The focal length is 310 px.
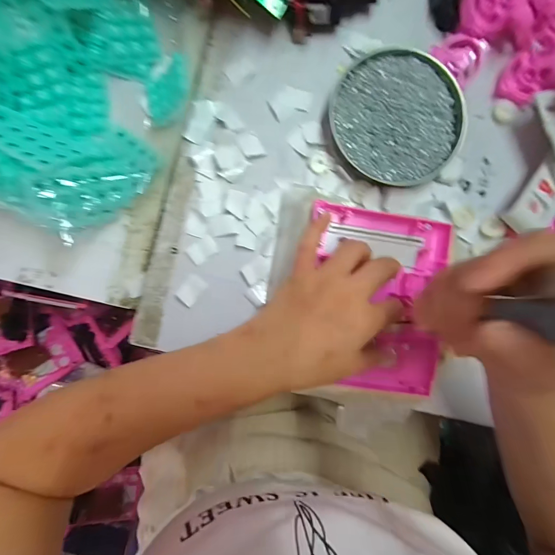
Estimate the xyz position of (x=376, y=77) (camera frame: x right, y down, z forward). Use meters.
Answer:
(0.100, -0.202, 0.314)

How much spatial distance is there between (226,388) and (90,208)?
0.20 meters

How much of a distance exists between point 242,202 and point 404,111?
189mm

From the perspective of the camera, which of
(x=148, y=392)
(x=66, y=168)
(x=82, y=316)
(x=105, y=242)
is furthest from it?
(x=82, y=316)

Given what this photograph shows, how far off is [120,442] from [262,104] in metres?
0.33

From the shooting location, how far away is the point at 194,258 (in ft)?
1.03

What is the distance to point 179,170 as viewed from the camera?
31.2 centimetres

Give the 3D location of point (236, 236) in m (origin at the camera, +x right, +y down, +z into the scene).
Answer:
(-0.042, -0.042, 0.318)

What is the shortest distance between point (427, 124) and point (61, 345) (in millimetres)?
826

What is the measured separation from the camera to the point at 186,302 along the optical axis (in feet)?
1.03

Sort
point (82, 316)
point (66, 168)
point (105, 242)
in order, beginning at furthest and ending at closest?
point (82, 316) → point (105, 242) → point (66, 168)

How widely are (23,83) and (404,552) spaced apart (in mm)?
456

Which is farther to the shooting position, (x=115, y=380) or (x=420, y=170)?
(x=420, y=170)

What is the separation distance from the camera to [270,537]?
7.36 inches

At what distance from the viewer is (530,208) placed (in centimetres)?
31.9

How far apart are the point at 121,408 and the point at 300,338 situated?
5.33 inches

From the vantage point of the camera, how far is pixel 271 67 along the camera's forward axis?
12.87 inches

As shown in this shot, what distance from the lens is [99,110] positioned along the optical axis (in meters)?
0.30

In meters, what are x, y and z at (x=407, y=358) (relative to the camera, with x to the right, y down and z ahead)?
(0.123, 0.077, 0.294)

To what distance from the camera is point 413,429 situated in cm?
40.3

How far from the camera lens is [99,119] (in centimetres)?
29.7

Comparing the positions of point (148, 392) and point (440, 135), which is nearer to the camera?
point (148, 392)

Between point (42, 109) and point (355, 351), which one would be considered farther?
point (42, 109)
